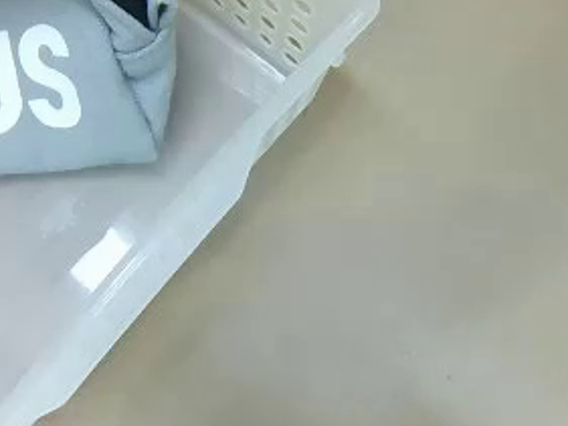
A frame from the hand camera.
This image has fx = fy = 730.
<question>I want the one farther from the camera, the surface at (526, 47) or the surface at (110, 87).</question>
<answer>the surface at (526, 47)</answer>
<question>Kindly provide the distance between the surface at (413, 132) and the surface at (502, 233).</question>
<answer>I get 5.2 cm.</answer>
<question>Please compute the straight-line distance between the surface at (478, 388) and the surface at (110, 87).</question>
<answer>They're about 16.8 cm apart.</answer>
<question>What's the depth to the surface at (413, 132)?</question>
<answer>About 27.9 cm.</answer>
<question>Distance of the surface at (83, 213) from the lens?</question>
<answer>That's 26.5 cm.</answer>
<question>So how far away from us is the surface at (453, 103) in this picture?</question>
<answer>28.2 cm or so.</answer>
<question>Along the viewing direction, how far away is the surface at (478, 388)?</question>
<answer>25.8 cm or so.</answer>
